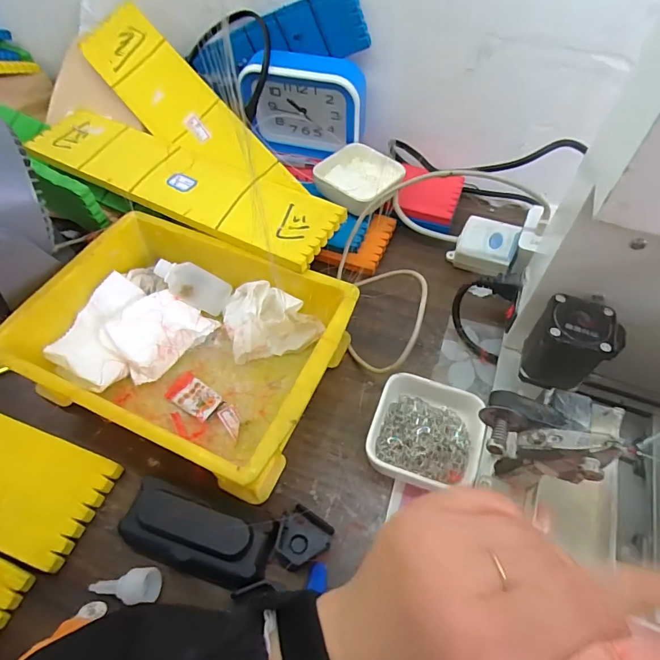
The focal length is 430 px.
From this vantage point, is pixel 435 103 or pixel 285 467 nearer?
pixel 285 467

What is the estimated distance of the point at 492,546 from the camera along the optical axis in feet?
0.58

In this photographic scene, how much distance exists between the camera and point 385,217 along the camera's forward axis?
499mm

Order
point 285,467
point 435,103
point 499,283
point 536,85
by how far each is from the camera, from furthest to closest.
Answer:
point 435,103
point 536,85
point 499,283
point 285,467

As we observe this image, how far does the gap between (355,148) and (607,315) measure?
0.33m

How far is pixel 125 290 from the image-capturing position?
1.339 ft

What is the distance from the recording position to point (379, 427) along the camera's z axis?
1.127ft

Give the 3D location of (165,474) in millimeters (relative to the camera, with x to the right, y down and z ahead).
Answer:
(-133, 117, 351)

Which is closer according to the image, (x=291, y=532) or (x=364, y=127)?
(x=291, y=532)

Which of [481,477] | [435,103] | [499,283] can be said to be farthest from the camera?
[435,103]

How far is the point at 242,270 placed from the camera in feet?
1.31

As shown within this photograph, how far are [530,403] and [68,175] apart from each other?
1.557ft

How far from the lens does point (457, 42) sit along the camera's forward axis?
441mm

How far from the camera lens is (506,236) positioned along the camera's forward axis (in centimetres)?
44.4

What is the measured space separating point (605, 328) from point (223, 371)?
0.30m

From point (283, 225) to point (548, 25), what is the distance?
31.0cm

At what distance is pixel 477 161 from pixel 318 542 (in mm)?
435

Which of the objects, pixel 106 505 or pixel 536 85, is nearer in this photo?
pixel 106 505

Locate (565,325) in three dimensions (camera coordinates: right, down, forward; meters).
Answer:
(0.157, -0.003, 0.290)

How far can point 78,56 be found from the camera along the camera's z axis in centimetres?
51.1

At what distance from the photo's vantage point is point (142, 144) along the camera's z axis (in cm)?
46.8

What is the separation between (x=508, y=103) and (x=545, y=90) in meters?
0.04

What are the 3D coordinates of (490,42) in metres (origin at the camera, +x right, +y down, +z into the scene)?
(0.158, -0.283, 0.428)
